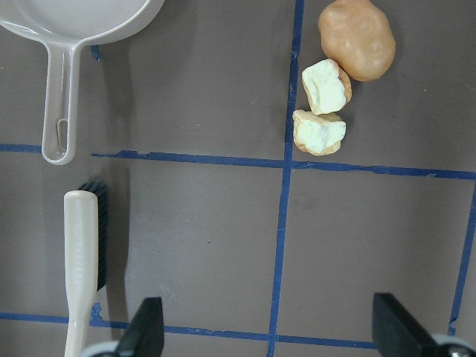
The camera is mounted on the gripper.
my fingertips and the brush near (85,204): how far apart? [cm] My estimate: 30.7 centimeters.
